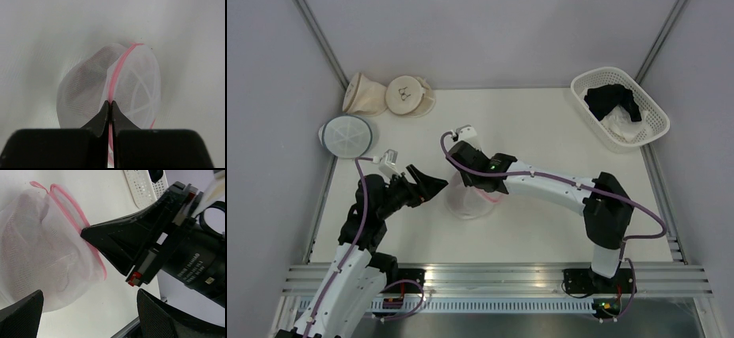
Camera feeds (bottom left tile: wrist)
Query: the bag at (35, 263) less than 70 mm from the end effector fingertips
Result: No.
